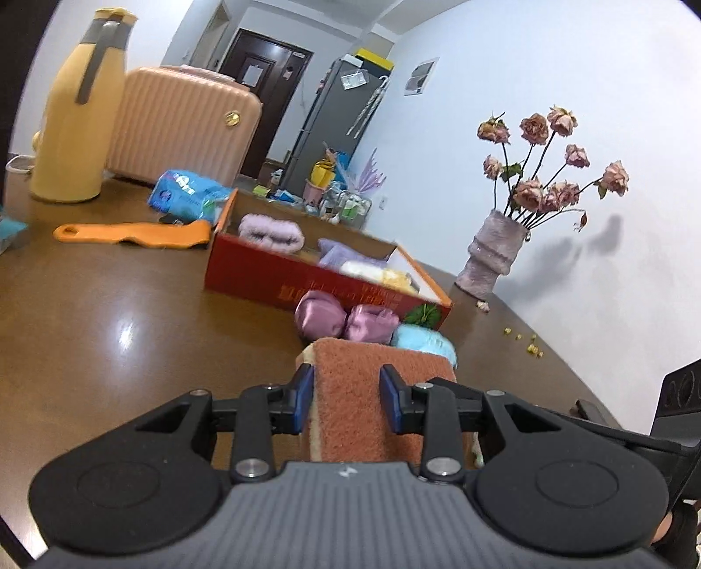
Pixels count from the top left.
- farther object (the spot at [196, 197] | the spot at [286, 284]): The spot at [196, 197].
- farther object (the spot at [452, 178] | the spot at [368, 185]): The spot at [368, 185].
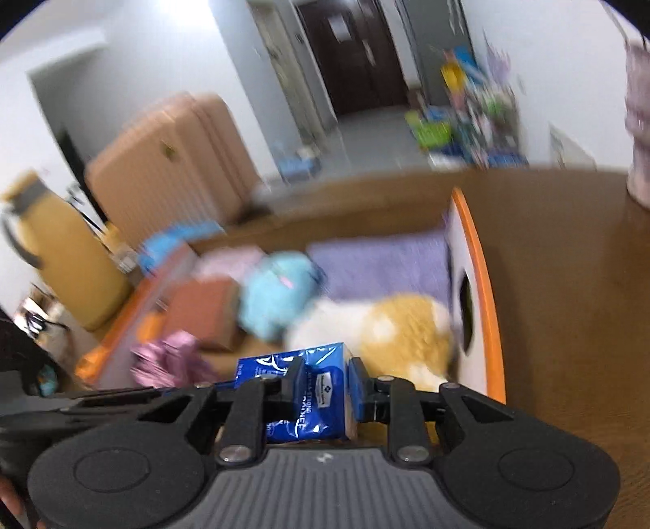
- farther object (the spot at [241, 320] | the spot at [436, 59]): The spot at [436, 59].
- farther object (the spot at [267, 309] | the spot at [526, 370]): The spot at [267, 309].
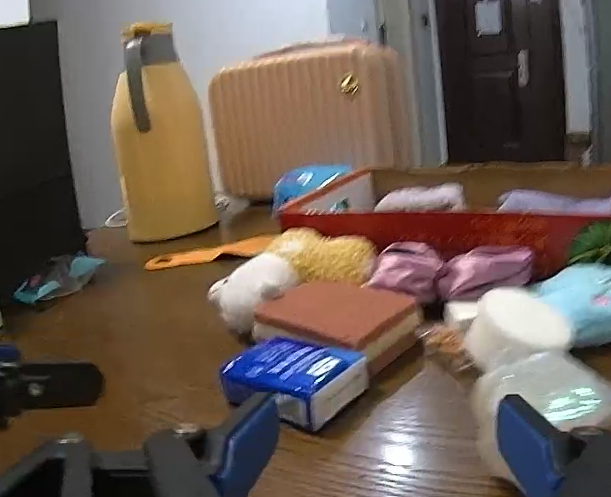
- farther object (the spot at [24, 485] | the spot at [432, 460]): The spot at [432, 460].
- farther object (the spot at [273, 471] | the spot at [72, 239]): The spot at [72, 239].
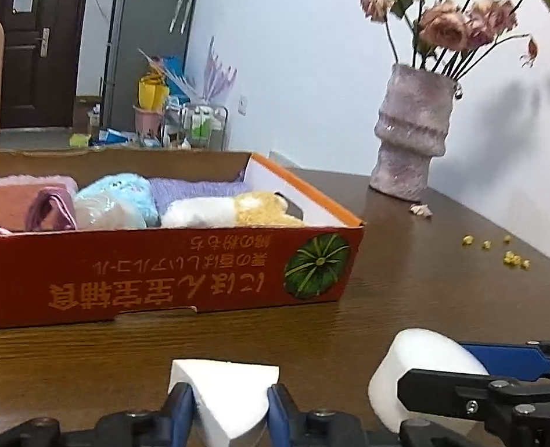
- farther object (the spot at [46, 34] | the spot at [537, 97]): The spot at [46, 34].
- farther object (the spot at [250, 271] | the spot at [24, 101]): The spot at [24, 101].
